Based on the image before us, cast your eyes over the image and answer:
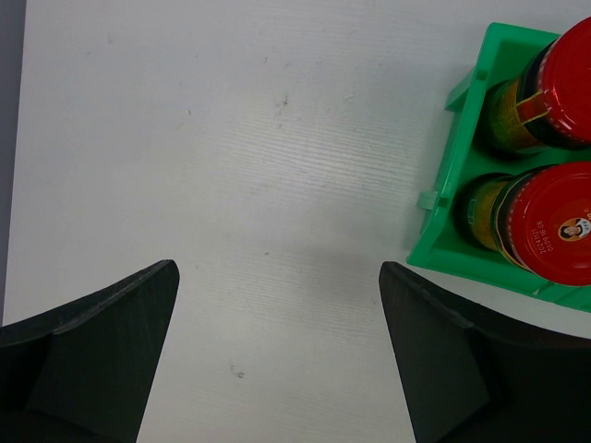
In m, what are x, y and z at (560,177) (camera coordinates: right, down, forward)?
(0.139, -0.026, 0.185)

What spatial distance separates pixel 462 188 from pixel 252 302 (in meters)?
0.222

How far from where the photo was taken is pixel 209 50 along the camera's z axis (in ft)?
1.140

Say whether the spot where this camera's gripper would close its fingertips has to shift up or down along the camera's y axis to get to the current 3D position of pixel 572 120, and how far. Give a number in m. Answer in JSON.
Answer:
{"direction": "up", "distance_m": 0.072}

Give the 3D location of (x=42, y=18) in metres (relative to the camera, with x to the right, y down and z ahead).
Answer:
(-0.262, -0.218, 0.373)

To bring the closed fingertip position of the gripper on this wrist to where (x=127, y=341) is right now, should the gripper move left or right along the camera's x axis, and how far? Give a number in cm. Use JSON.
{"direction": "left", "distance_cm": 4.3}

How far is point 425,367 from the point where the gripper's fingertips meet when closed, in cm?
6.8

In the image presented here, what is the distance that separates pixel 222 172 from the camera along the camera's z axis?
0.355 metres

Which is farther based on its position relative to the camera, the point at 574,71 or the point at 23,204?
the point at 23,204

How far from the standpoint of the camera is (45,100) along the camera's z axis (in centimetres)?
38.0

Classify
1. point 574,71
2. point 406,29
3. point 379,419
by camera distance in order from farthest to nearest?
point 379,419, point 406,29, point 574,71

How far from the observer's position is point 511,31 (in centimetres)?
23.7

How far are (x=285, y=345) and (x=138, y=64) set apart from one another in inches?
12.58

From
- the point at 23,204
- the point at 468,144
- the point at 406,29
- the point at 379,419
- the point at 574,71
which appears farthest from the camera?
the point at 23,204

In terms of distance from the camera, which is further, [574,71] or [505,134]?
[505,134]

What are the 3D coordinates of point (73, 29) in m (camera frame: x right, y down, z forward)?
(-0.226, -0.205, 0.369)

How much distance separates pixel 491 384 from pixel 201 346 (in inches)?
13.64

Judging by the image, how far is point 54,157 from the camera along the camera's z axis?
0.384 m

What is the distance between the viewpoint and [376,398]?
350 millimetres

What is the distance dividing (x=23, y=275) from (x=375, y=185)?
1.306 feet

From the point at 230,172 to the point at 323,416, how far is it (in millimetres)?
261

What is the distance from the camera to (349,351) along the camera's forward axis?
13.80 inches

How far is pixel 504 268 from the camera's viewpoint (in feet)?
0.924

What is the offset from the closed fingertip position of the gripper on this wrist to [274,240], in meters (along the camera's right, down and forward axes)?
(-0.011, -0.004, 0.203)

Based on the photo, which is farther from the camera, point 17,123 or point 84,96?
point 17,123

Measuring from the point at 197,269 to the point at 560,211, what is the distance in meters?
0.303

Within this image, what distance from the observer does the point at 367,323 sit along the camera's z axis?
1.133ft
